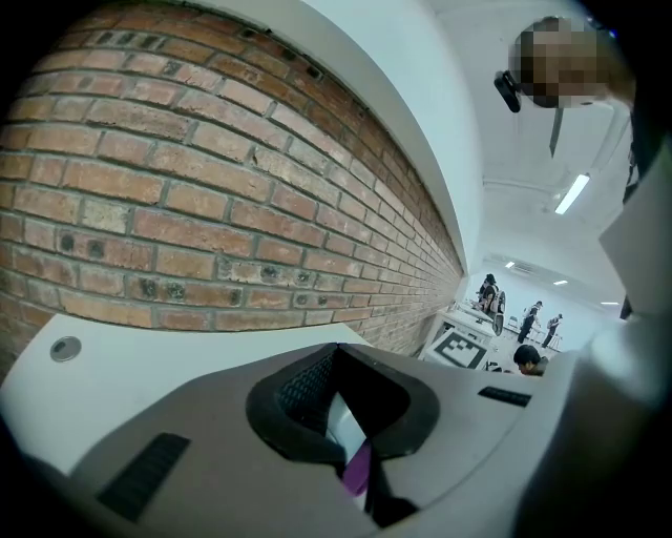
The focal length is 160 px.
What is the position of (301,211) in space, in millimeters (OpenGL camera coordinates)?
(-75, 130, -356)

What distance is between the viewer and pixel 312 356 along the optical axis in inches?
3.39

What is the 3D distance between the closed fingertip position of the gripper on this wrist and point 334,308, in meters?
0.421

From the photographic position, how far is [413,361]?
7.5cm

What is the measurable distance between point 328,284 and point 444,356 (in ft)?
1.194

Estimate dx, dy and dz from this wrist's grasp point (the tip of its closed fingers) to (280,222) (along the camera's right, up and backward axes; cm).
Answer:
(-12.4, 15.2, -22.1)

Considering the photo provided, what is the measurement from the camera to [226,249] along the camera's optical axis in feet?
0.901

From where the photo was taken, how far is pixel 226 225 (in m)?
0.263

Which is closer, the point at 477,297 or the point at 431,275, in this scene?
the point at 431,275

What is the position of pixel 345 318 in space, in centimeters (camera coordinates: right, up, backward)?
(4.5, -19.4, -58.4)

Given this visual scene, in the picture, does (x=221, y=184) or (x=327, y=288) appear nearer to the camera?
(x=221, y=184)

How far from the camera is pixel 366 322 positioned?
69.4 centimetres

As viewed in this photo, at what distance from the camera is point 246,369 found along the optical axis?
0.218 feet

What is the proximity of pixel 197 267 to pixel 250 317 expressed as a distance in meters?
0.163

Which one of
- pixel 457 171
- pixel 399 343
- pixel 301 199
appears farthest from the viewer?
pixel 399 343

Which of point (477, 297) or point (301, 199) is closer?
point (301, 199)

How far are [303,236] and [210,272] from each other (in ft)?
0.717

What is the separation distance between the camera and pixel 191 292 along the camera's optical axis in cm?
24.7

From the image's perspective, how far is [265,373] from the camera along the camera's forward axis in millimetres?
65

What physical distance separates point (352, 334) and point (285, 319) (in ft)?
0.774

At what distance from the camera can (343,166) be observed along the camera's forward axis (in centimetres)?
39.1

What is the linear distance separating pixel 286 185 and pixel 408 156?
49.3 cm

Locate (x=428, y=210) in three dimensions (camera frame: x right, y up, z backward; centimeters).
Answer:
(55.5, 33.4, -82.5)

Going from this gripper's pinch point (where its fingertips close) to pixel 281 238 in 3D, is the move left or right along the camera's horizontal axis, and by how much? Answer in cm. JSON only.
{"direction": "left", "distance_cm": 12.4}

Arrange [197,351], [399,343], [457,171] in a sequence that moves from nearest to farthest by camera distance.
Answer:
[197,351]
[457,171]
[399,343]

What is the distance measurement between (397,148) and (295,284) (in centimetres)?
61.6

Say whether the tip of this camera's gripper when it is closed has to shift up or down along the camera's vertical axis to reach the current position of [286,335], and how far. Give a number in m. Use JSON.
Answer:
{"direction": "down", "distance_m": 0.127}
